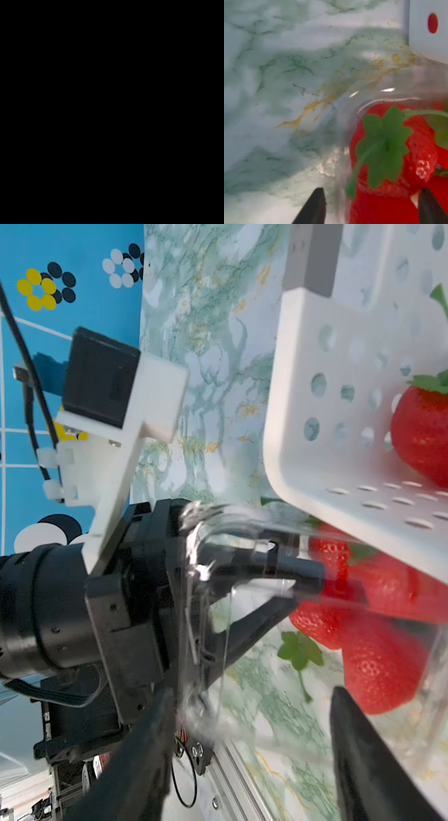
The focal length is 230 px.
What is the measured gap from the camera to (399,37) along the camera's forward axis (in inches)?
4.45

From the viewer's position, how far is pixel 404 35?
11.3cm

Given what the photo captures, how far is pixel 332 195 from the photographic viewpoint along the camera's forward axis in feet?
0.426

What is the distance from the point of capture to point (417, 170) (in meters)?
0.101

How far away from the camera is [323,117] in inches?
4.51

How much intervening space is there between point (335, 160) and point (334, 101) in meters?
0.030

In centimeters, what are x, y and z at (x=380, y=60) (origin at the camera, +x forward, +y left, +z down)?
(11.4, -2.3, -2.5)

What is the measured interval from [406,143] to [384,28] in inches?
2.09

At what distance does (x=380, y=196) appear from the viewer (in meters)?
0.109

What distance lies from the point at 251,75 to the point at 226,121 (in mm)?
20

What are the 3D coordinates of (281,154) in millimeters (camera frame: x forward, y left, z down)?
(114, 24, 17)

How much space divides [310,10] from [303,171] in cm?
7.1

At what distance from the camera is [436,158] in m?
0.107

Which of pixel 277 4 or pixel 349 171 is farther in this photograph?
pixel 349 171

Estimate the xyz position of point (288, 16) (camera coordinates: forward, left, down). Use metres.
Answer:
(0.095, 0.020, -0.038)

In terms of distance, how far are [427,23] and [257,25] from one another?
7.2cm

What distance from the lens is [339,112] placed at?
116 millimetres

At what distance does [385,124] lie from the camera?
104 millimetres

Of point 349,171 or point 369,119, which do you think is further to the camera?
point 349,171
